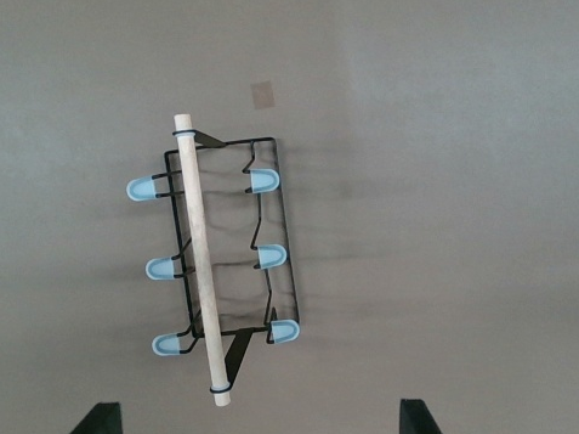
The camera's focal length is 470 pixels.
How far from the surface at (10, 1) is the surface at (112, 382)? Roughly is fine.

0.47 m

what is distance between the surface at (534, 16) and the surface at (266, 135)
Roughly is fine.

0.33 m

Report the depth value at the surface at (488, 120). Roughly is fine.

0.54 m

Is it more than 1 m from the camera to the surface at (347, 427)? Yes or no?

no

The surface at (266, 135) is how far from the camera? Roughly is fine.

0.55 m

